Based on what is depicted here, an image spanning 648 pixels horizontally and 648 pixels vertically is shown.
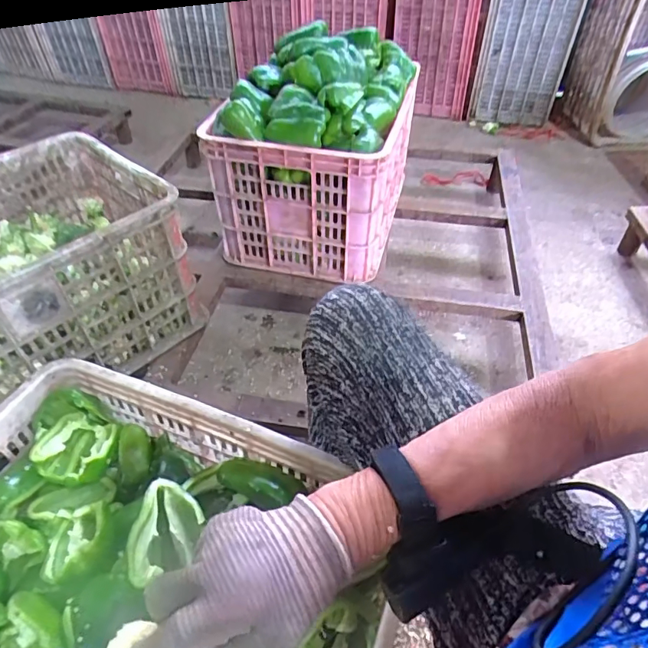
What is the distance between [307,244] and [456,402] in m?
0.613

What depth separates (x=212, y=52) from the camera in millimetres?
1698

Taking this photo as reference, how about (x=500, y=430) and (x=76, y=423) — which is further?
(x=76, y=423)

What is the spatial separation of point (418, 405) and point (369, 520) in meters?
0.110

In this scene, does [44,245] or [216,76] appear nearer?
[44,245]

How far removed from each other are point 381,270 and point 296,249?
0.758 ft

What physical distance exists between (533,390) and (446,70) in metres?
1.823

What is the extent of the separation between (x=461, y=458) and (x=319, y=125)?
2.049 feet

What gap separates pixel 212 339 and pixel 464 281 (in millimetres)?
624

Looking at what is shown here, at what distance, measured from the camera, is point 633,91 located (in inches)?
68.17

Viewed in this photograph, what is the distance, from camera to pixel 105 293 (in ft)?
2.375

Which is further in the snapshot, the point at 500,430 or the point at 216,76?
the point at 216,76

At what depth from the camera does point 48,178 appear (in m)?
0.873

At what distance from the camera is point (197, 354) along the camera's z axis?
1.008 metres

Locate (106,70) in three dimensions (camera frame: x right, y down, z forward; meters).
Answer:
(-0.849, -0.986, 1.858)

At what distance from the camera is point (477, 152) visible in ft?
4.747

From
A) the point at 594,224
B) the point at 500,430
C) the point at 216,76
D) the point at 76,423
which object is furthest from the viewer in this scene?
the point at 216,76

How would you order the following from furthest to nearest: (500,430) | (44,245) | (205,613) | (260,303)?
(260,303)
(44,245)
(500,430)
(205,613)

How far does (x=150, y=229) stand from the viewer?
71.2cm

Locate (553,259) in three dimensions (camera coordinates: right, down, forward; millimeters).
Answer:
(601, -170, 1250)

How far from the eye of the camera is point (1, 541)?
531 mm

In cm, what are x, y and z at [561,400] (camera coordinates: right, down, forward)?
(16.8, 5.5, 33.8)

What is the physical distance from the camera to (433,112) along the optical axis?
188.3 centimetres
